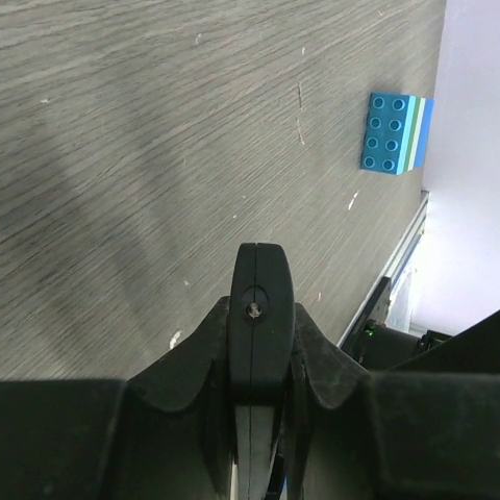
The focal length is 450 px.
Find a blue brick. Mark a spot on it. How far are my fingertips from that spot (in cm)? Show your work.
Where the fingertips would meet: pixel (257, 306), depth: about 14.9 cm
Blue brick: pixel (400, 114), depth: about 36.0 cm
Forward = object depth - fingertip depth = 36.0 - 14.9 = 21.1 cm
Right of the fingertips: about 11.0 cm
Down from the fingertips: about -12.8 cm
Total distance = sqrt(forward^2 + right^2 + down^2) = sqrt(21.1^2 + 11.0^2 + (-12.8)^2) = 27.0 cm
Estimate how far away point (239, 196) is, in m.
0.229
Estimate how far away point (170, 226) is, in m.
0.189
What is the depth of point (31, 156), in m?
0.128
